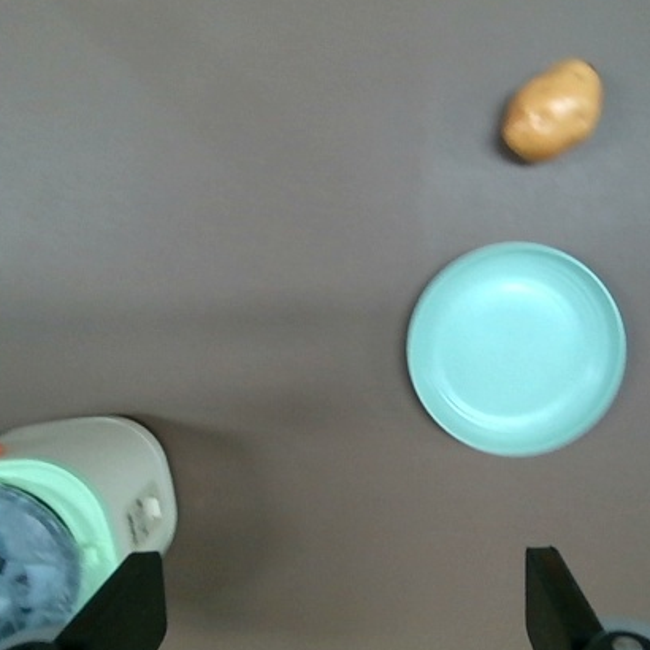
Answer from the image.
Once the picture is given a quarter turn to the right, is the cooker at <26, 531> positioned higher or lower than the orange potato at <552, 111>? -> Higher.
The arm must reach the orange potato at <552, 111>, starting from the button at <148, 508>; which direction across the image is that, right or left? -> Right.
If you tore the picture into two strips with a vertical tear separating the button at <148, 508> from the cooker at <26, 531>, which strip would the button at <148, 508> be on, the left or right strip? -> Right.
